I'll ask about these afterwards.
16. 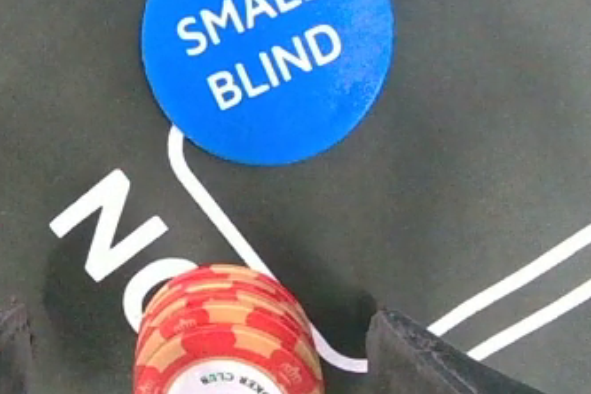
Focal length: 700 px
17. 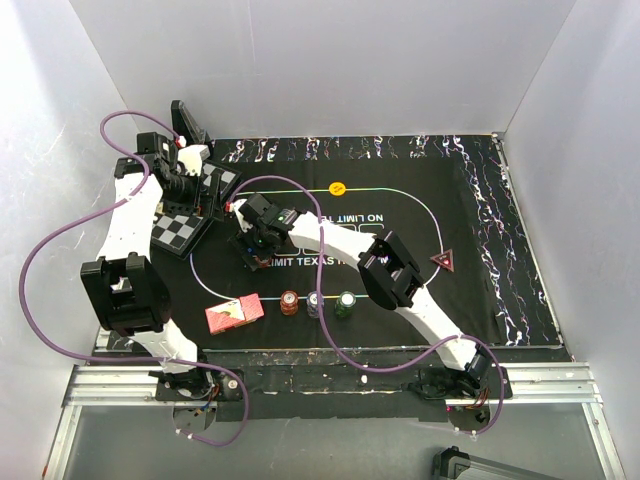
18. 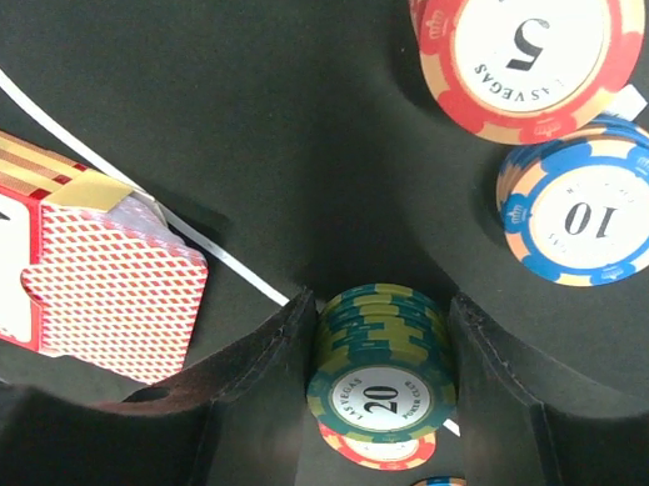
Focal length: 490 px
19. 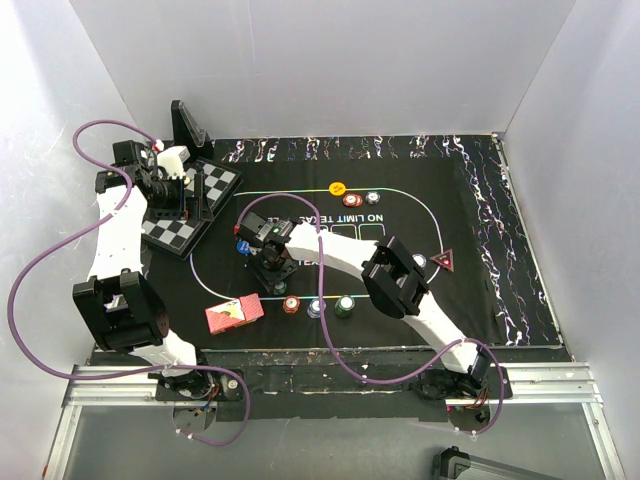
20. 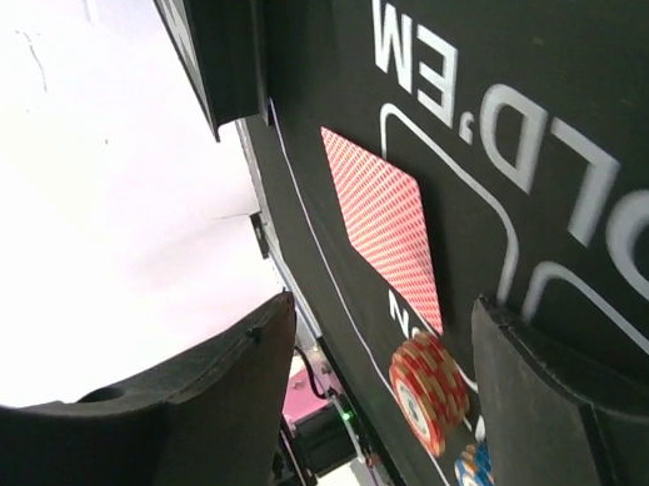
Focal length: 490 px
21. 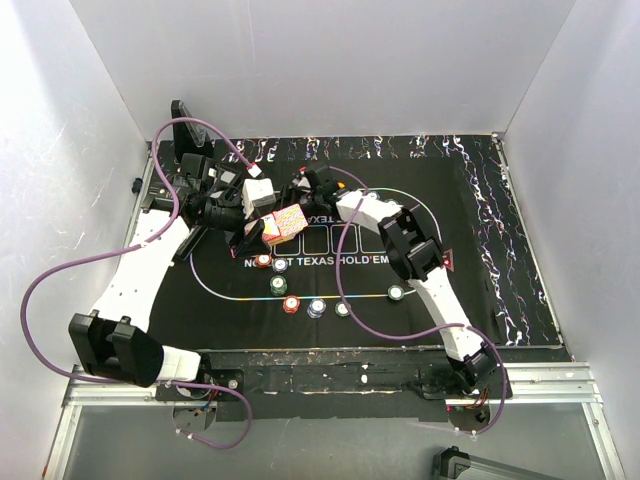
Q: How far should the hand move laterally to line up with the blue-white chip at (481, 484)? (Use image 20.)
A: Right by 3.7 cm
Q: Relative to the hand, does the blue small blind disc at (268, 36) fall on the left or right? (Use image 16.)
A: Right
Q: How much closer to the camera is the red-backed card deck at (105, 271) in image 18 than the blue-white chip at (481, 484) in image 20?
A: 4.2 cm
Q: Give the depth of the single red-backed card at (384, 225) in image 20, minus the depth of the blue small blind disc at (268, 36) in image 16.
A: 6.0 cm
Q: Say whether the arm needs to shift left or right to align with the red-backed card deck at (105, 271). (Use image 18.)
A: Left
